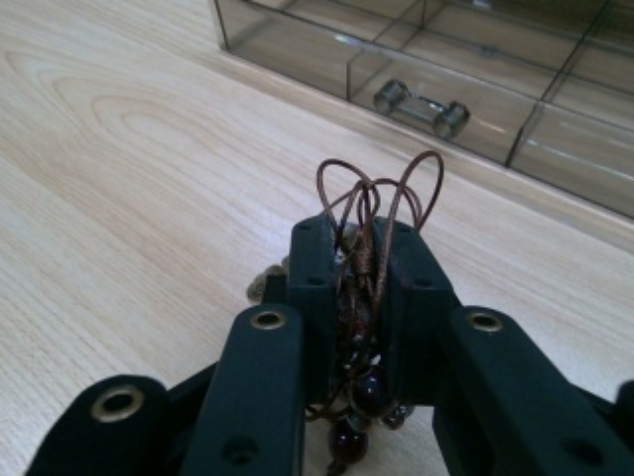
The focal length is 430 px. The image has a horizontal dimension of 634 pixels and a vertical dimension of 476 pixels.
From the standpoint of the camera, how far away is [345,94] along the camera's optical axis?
184 millimetres

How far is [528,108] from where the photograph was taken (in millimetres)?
140

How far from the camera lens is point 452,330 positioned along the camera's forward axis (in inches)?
2.71

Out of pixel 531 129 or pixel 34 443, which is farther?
pixel 531 129

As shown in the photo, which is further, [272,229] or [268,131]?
[268,131]

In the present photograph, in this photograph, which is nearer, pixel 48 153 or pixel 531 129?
pixel 531 129

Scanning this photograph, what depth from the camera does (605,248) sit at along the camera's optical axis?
0.14 metres

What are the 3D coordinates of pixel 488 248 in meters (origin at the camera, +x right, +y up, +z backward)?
(0.056, -0.004, -0.140)

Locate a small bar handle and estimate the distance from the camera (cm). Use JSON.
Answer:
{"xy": [421, 110], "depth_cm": 15.9}

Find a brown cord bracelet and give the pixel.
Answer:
[371,203]

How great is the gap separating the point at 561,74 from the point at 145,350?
0.20m

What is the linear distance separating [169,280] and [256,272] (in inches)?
1.10

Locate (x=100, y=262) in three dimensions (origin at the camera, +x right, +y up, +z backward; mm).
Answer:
(-72, -8, -143)

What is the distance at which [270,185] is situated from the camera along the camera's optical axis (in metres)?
0.16

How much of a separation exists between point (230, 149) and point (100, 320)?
0.264 ft

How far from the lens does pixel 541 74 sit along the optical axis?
0.19 m

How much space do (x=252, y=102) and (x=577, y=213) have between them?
13.6 centimetres

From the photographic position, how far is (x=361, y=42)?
16.2 centimetres

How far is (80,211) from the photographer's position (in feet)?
0.52
